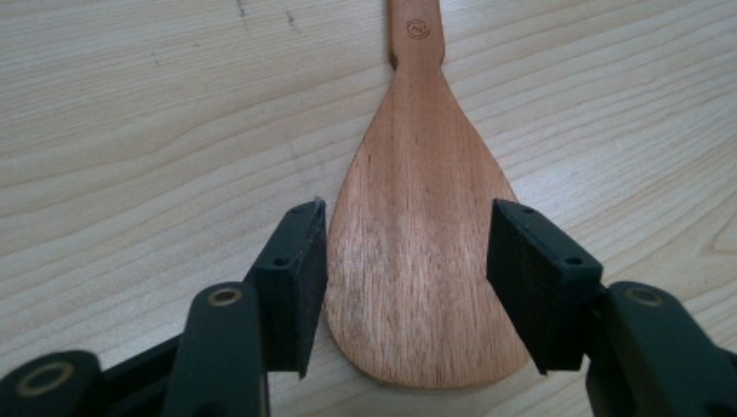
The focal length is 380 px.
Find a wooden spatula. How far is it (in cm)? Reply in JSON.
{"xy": [423, 330], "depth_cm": 12.0}
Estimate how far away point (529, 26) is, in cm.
18.8
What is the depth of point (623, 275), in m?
0.140
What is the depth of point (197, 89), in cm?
16.2
